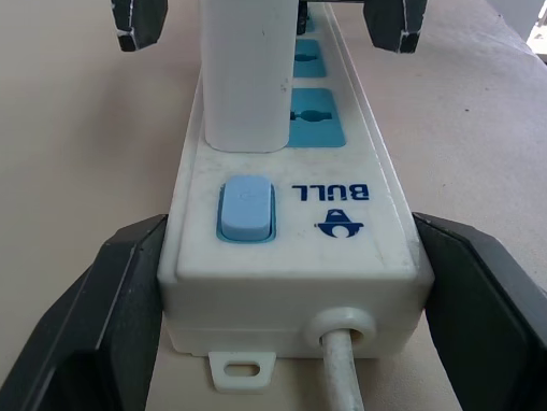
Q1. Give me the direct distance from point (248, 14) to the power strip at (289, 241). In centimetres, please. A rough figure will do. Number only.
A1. 5

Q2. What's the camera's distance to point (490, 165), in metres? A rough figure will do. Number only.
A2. 0.17

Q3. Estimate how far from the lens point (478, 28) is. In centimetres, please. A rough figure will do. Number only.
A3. 27

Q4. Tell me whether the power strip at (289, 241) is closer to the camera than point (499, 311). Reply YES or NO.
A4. NO

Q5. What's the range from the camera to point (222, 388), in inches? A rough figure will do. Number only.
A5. 4

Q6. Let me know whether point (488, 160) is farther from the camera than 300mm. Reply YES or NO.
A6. NO

